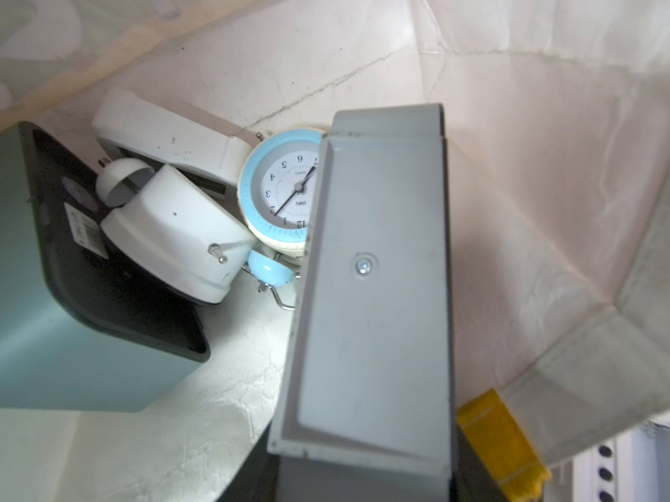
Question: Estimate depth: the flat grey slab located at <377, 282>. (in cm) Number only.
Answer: 7.7

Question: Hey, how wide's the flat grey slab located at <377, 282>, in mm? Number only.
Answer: 40

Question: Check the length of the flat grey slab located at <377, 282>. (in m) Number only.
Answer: 0.099

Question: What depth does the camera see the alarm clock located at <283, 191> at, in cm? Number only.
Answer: 19.1

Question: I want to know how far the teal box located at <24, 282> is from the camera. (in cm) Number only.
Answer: 10.1

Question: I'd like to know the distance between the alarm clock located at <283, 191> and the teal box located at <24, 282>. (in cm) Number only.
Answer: 12.4

